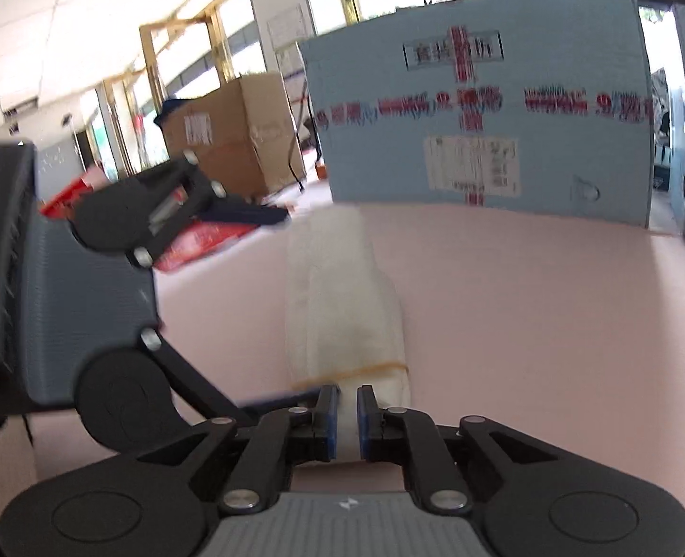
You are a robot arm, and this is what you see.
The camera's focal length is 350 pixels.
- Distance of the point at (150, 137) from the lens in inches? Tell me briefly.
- About 145.9 in from the camera.
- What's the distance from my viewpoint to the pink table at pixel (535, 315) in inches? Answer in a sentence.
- It's about 8.8 in away.
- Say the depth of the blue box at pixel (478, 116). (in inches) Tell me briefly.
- 15.0 in or so.
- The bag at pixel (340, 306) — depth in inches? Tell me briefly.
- Estimated at 8.1 in.
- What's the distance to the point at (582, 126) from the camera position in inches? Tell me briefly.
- Depth: 12.0 in.
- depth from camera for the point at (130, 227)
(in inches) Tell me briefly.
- Estimated at 6.0 in.
